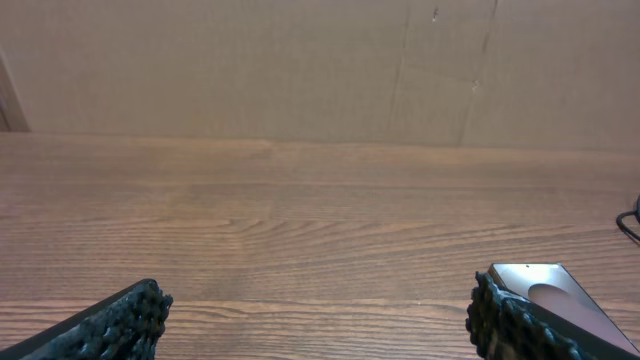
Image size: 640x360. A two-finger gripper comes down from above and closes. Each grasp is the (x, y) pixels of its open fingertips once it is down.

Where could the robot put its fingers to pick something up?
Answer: [[525, 258], [558, 327]]

